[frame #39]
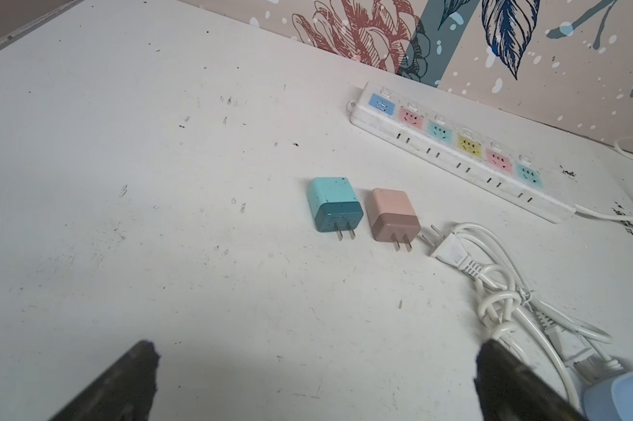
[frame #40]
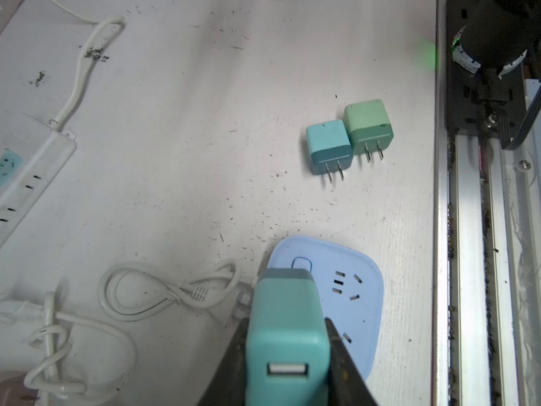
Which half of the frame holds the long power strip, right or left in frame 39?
Right
